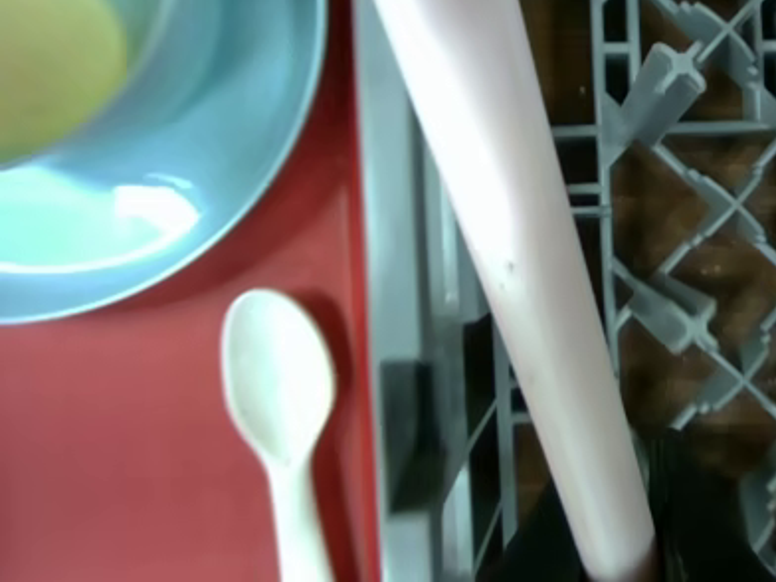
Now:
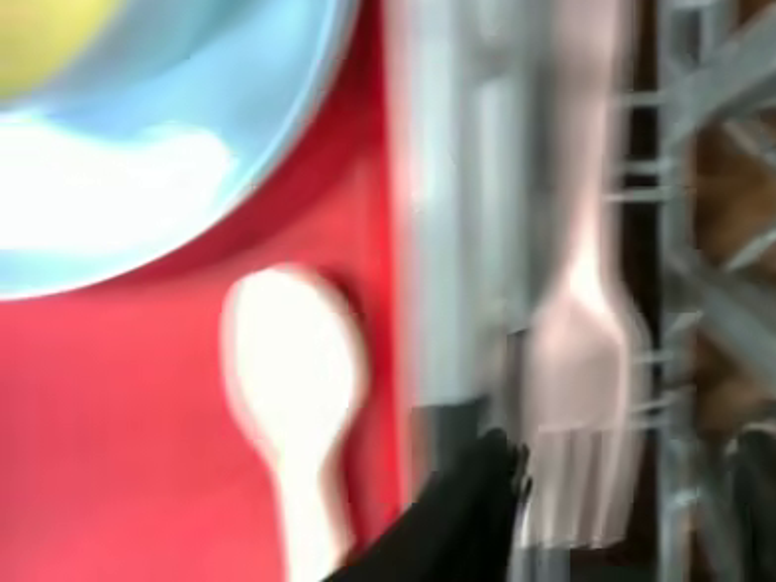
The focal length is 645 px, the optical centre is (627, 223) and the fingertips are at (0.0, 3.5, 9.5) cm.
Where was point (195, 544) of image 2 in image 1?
[190, 550]
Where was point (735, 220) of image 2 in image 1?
[668, 231]
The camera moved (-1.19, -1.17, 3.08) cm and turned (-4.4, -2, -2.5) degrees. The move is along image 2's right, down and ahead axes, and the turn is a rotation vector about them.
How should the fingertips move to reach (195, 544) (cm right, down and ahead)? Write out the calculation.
Same point in image 1: (190, 550)
Lens distortion: small
Without the rotation = (190, 550) rotated by (4.4, 2, 2.5) degrees = (224, 466)
Parallax in y = 466 - 544 = -78 px
Pixels from centre = 466 - 223 = 243 px
Depth = (focal length * move down - pixels from centre * move ahead) / parallax = (645 * (-1.17) - 243 * 3.08) / (-78) = (-754.65 - 748.44) / (-78) = -1503.09 / (-78) = 19.3 cm
Right of the camera ~ -13.2 cm
Down from the camera ~ 9.8 cm
Offset = (right, down, depth) - fingertips = (-13.2, 9.8, 19.3) - (0.0, 3.5, 9.5) = (-13.2, 6.3, 9.8) cm
Between the fingers? no
